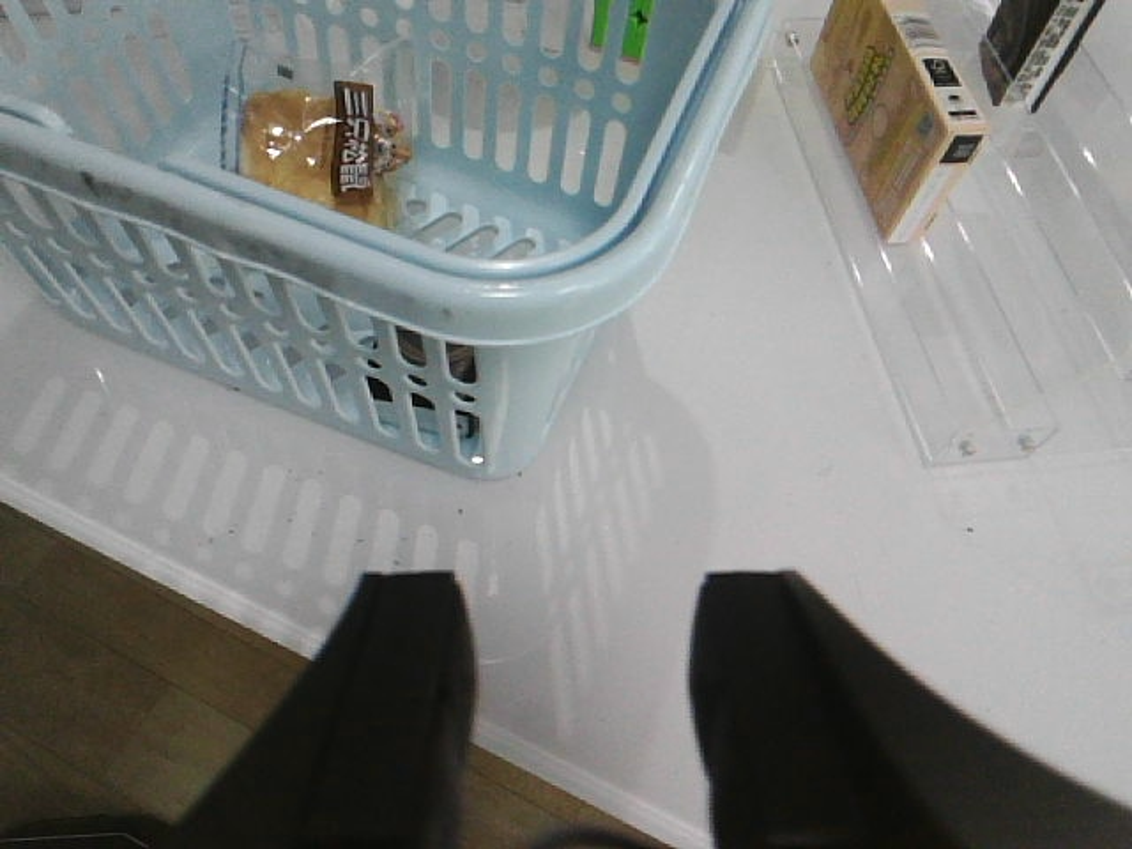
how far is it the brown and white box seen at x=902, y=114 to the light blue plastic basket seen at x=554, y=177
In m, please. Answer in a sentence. The vector from the brown and white box seen at x=902, y=114 to the light blue plastic basket seen at x=554, y=177 has a length of 0.189 meters.
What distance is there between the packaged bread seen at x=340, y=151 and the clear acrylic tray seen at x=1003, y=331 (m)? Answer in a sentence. The vector from the packaged bread seen at x=340, y=151 to the clear acrylic tray seen at x=1003, y=331 has a length of 0.363 meters.
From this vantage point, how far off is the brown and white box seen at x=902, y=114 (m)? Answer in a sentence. From the viewpoint of this photo, the brown and white box seen at x=902, y=114 is 0.468 meters away.
